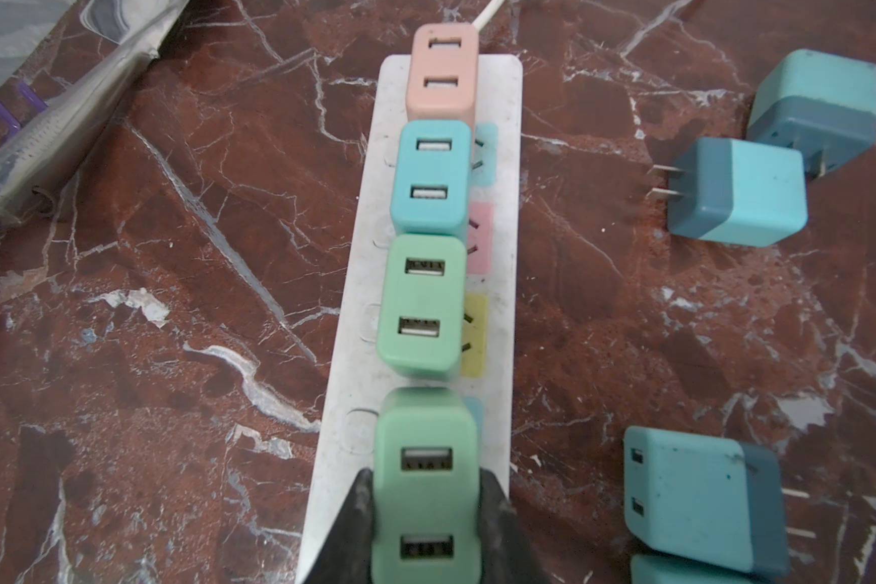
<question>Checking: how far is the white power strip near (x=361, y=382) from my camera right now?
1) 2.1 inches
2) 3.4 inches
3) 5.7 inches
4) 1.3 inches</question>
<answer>3</answer>
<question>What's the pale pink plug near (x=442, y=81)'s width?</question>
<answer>1.0 inches</answer>
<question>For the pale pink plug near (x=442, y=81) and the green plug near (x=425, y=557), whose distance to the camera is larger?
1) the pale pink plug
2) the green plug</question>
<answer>1</answer>
